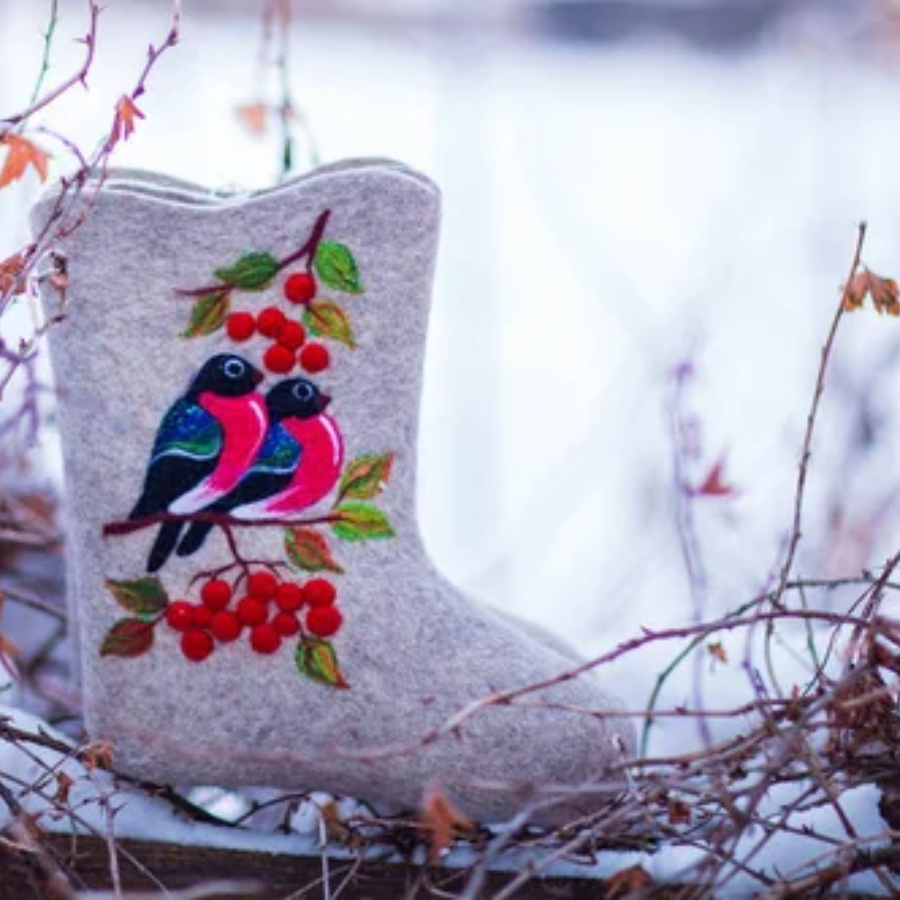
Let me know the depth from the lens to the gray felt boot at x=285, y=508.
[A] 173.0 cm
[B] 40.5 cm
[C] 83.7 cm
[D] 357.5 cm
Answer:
C
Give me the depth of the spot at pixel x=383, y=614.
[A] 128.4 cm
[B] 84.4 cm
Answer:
B
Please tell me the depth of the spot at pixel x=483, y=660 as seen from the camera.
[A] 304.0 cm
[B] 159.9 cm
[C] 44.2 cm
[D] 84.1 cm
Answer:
D
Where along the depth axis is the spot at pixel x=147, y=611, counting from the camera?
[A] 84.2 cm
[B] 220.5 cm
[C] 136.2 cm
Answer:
A
